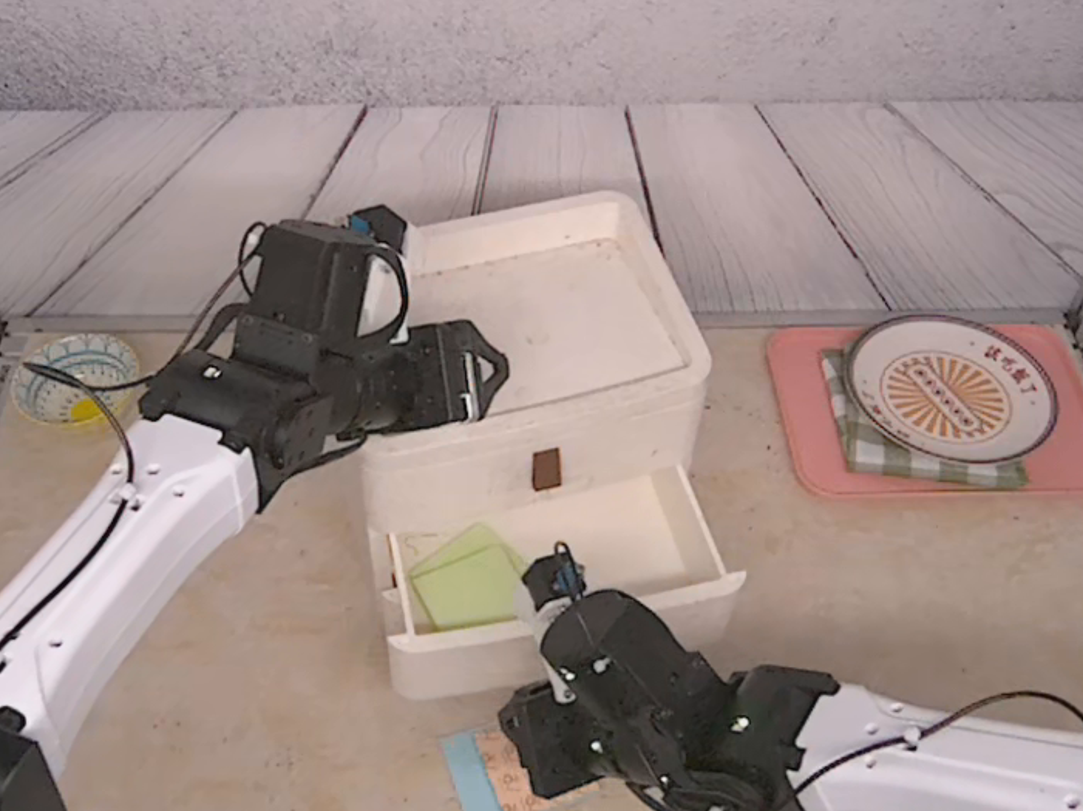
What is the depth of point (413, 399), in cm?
74.5
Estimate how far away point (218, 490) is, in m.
0.563
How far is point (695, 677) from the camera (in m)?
0.657
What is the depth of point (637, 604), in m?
0.650
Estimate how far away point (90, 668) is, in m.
0.498
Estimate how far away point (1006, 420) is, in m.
1.126
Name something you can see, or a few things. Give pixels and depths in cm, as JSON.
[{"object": "green checkered cloth", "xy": [865, 450], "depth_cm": 110.4}, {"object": "pink tray", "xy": [1079, 454], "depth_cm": 111.2}, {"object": "orange patterned plate", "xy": [960, 388], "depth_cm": 116.0}]
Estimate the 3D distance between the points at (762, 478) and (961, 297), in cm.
35.3
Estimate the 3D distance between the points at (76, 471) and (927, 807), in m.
0.839
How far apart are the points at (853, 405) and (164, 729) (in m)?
0.694
